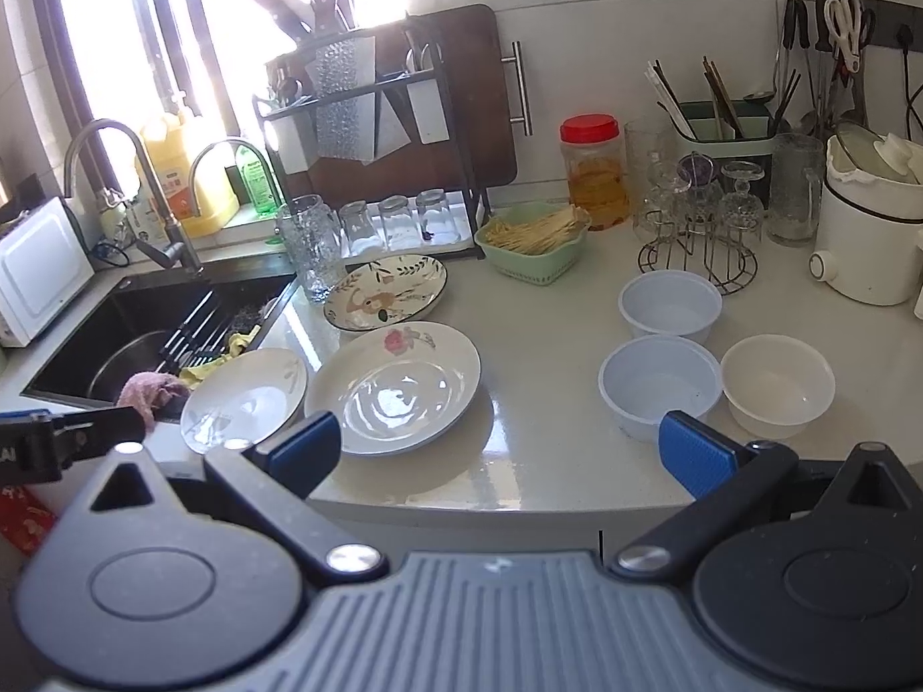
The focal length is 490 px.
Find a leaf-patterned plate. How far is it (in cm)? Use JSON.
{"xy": [393, 289], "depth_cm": 71.8}
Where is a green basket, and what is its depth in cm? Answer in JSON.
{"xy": [527, 268], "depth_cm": 63.7}
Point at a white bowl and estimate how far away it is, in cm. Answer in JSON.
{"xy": [777, 379], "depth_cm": 44.5}
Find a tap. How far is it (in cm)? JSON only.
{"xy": [182, 249], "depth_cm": 88.2}
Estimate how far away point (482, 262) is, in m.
0.74
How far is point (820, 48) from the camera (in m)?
0.54
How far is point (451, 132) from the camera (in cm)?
64.9
